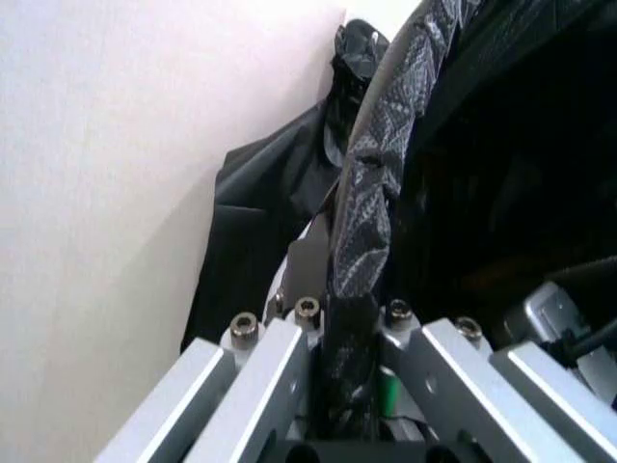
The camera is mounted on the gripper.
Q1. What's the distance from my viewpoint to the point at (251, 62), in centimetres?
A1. 34.7

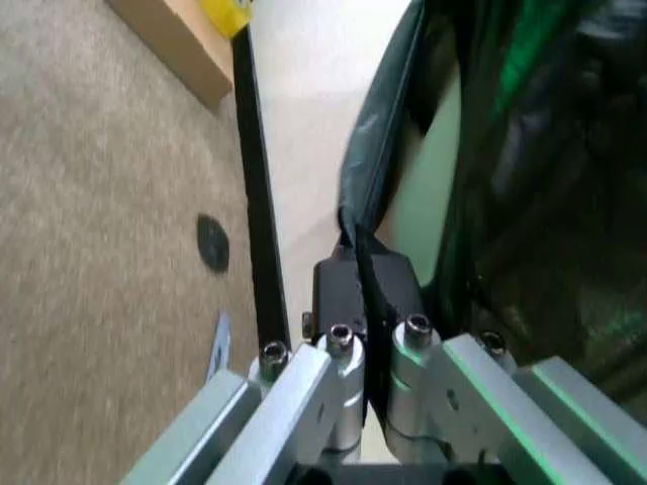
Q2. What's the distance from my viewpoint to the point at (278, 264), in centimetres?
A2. 48.8

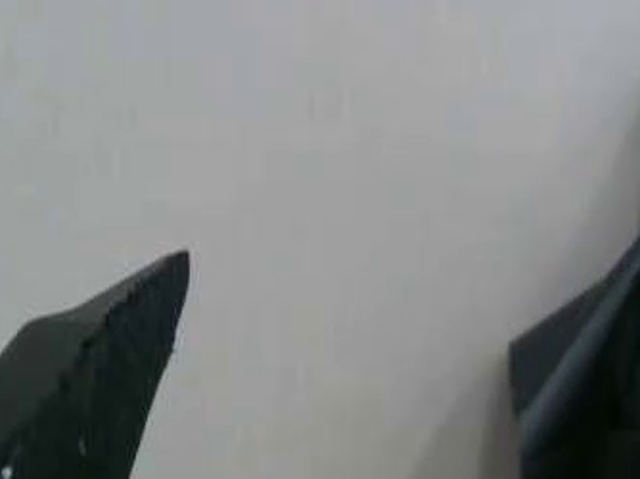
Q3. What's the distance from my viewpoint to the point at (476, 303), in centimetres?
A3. 38.3

